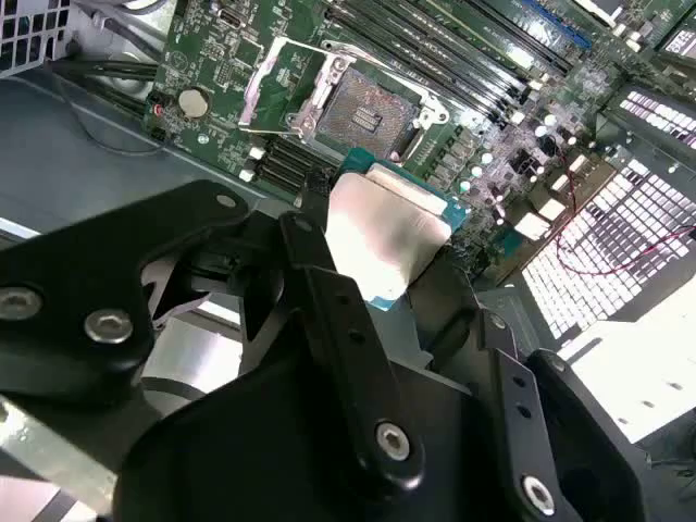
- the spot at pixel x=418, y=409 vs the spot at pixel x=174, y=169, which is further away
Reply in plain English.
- The spot at pixel x=174, y=169 is farther.
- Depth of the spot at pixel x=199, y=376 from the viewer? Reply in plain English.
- Roughly 38.3 cm.
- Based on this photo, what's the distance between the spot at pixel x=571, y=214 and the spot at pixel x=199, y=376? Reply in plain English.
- That's roughly 33.3 cm.
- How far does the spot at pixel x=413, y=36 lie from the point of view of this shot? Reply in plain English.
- Maybe 27.7 cm.
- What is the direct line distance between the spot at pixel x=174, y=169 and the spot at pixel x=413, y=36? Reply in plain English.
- Close to 18.8 cm.
